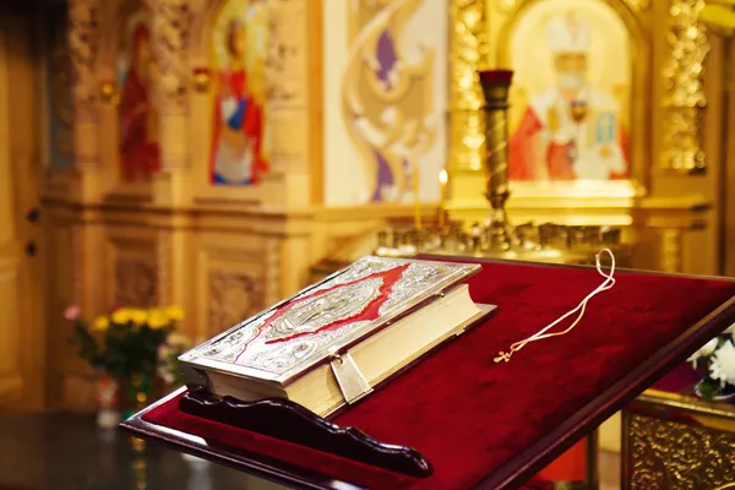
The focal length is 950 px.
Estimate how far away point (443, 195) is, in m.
3.527
